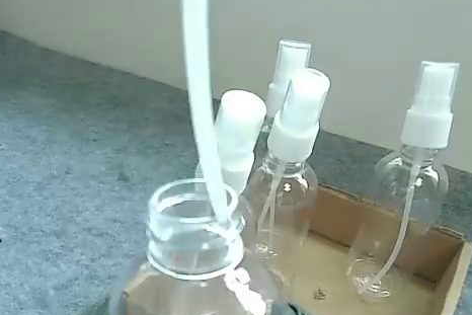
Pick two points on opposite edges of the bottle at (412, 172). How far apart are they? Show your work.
Actual size ~ 14.8 cm
Endpoints: (373, 301), (446, 63)
Apparent size = sqrt((446 - 373)**2 + (301 - 63)**2) = 249 px
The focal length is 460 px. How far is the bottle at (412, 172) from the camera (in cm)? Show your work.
Depth = focal length * actual size / apparent size = 460 * 14.8 / 249 = 27.3 cm
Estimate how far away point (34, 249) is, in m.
0.317
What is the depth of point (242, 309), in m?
0.102
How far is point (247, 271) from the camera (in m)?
0.104
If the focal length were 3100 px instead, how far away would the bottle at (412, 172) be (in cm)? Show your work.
Depth = focal length * actual size / apparent size = 3100 * 14.8 / 249 = 184.3 cm
